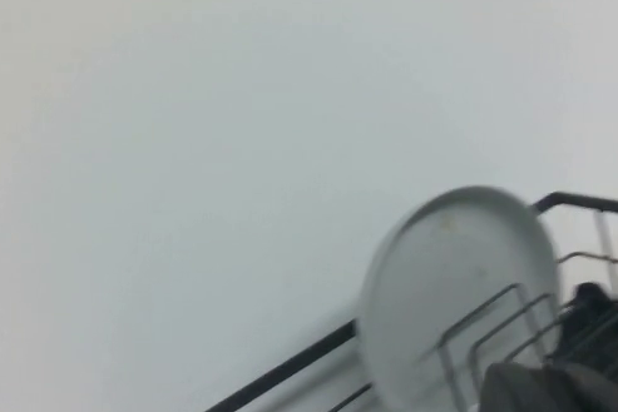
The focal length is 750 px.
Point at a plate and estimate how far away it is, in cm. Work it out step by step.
Location: (454, 284)
Opposite edges: (375, 388), (532, 208)
Size in the image = √((532 − 375)² + (388 − 208)²) = 239 px
Actual size ≈ 17.5 cm
Distance = focal length × actual size ÷ size in the image = 750 × 17.5 ÷ 239 = 54.9 cm
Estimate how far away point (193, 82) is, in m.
0.539
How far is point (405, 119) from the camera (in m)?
0.625
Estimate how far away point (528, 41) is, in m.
0.672
